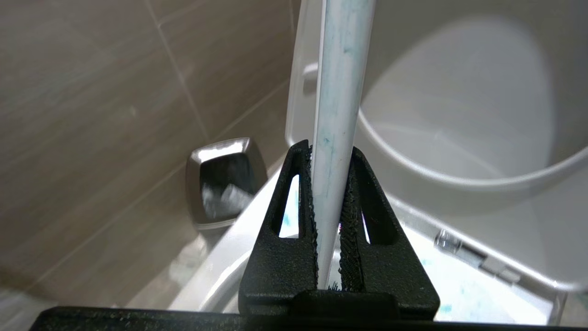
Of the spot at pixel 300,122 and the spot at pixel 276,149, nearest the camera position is the spot at pixel 300,122.
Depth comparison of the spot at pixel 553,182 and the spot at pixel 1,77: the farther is the spot at pixel 1,77.
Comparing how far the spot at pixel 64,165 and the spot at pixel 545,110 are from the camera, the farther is the spot at pixel 64,165.
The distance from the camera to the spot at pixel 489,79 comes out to 26.4 centimetres.
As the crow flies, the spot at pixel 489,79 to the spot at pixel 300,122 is 24.2 centimetres.
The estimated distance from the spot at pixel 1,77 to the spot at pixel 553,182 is 67.7 centimetres.
